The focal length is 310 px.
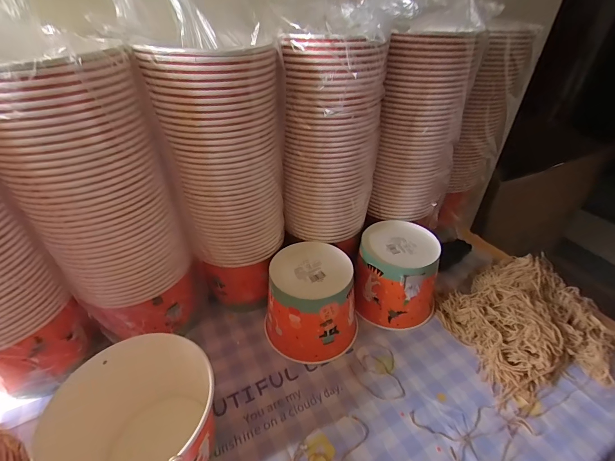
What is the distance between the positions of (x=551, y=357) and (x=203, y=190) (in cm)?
56.1

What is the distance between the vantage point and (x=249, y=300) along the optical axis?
564mm

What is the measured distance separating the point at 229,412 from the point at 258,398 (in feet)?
0.147

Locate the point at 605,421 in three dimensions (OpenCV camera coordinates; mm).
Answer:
(426, 273, 445)

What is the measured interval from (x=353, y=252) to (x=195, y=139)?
33.3 cm

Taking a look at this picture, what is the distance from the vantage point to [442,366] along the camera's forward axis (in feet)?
1.644

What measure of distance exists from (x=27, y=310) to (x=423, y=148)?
0.597 meters

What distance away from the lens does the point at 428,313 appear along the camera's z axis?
575mm

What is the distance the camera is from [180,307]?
50.0cm

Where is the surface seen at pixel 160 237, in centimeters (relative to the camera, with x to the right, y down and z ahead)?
(-19.9, 0.9, 41.9)

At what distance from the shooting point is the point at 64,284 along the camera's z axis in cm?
41.4

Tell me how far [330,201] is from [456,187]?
0.354m

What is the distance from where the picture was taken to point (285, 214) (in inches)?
20.75

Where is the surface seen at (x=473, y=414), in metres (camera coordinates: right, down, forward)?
(0.237, 0.263, 0.443)

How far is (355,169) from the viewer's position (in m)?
0.466

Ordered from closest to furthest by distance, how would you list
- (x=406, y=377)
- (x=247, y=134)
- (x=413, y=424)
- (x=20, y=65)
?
(x=20, y=65) → (x=247, y=134) → (x=413, y=424) → (x=406, y=377)

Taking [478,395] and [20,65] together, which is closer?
[20,65]

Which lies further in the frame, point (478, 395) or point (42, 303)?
point (478, 395)

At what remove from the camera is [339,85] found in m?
0.377

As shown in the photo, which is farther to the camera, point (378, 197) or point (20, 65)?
point (378, 197)

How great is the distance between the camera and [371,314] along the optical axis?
56.2cm

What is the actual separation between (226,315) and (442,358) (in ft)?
1.256

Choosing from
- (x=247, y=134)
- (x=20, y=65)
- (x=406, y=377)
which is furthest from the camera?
(x=406, y=377)
